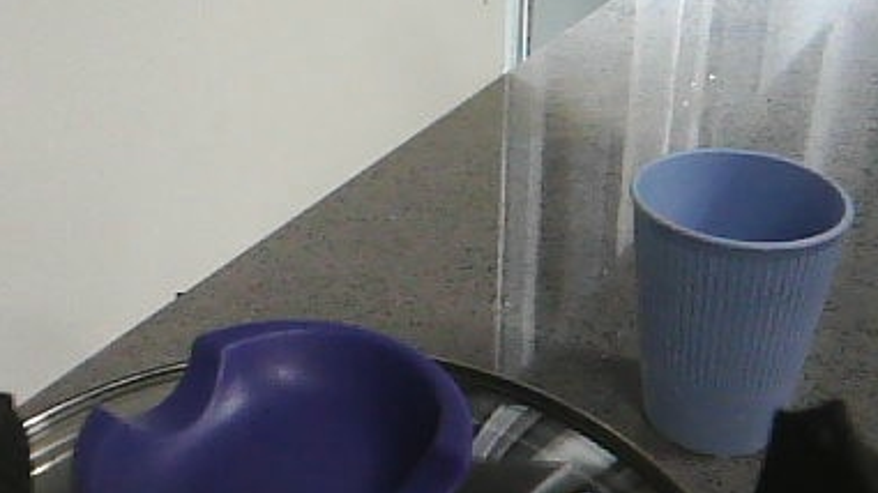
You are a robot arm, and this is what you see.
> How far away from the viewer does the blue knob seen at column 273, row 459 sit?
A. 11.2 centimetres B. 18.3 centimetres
B. 18.3 centimetres
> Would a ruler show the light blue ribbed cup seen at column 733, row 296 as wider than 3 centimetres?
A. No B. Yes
B. Yes
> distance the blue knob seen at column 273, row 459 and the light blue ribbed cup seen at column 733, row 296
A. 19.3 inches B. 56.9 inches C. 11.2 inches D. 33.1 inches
C. 11.2 inches
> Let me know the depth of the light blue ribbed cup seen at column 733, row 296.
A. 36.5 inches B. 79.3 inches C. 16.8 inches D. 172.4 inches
C. 16.8 inches
